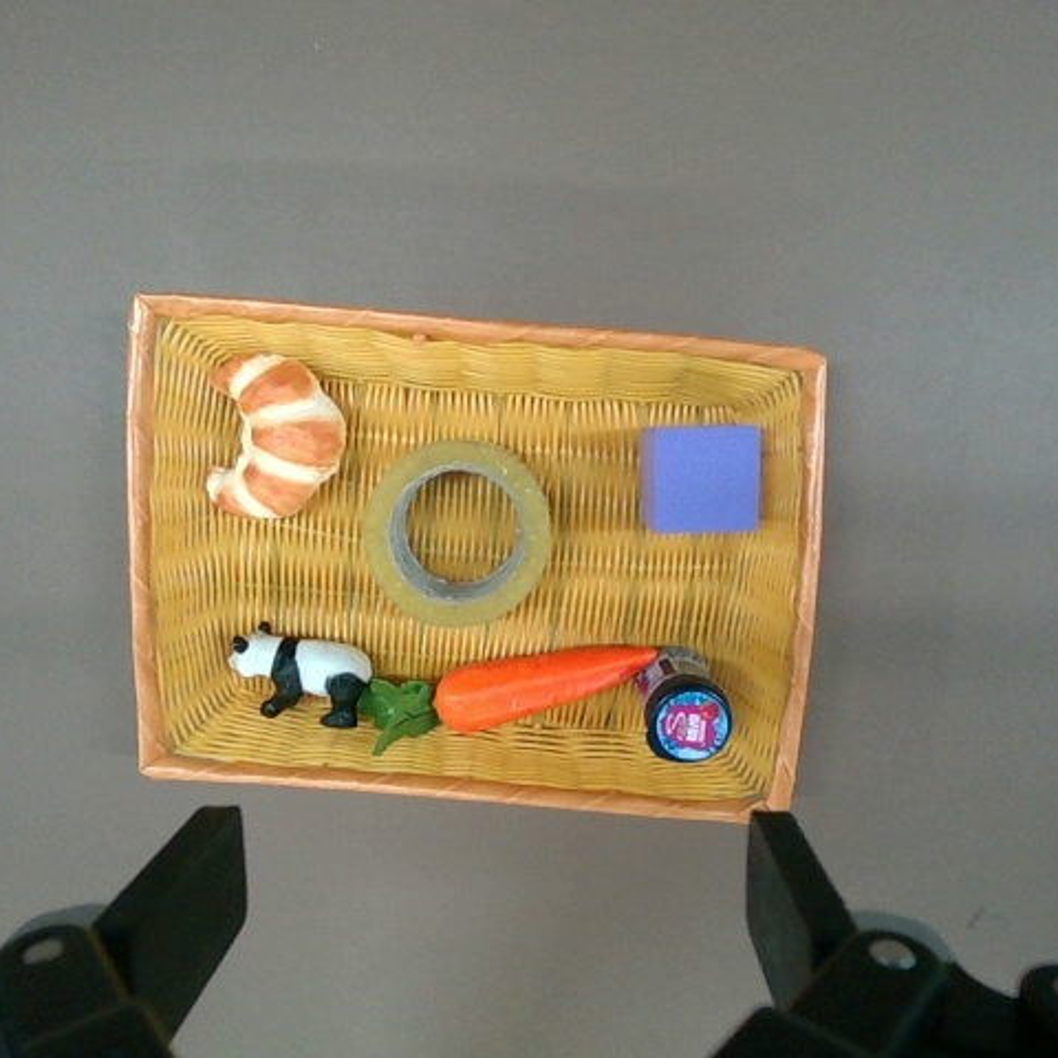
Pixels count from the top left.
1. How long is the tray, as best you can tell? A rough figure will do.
40 centimeters.
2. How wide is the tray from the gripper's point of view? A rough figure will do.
28 centimeters.
